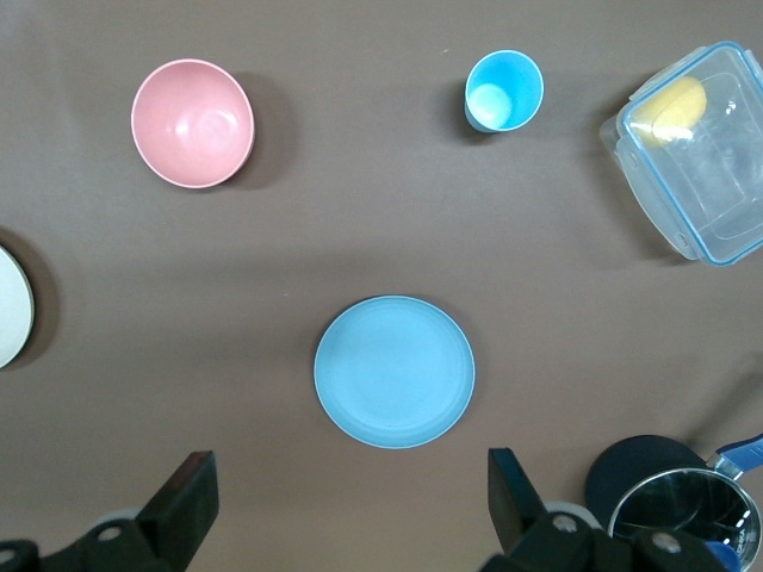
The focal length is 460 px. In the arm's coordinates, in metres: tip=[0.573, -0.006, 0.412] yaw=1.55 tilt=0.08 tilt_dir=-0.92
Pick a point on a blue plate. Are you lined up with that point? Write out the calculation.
Blue plate: pixel (395, 371)
Where the gripper would land: (393, 279)
Offset right in the picture ≈ 0.000 m
Offset up in the picture ≈ -0.119 m
Picture right, in the arm's axes = (cos(yaw), sin(yaw)) = (cos(1.55), sin(1.55)) = (0.021, 1.000)
Picture up, in the arm's axes = (-sin(yaw), cos(yaw)) = (-1.000, 0.021)
Move = offset right · picture right + offset up · picture up = 0.000 · (0.021, 1.000) + (-0.119) · (-1.000, 0.021) = (0.119, -0.002) m
New position = tip + move = (0.573, -0.006) + (0.119, -0.002) = (0.692, -0.008) m
Distance to move = √(0.119² + (-0.002)²) = 0.119 m
Lined up (within 0.02 m)? 0.119 ≥ 0.02, so no
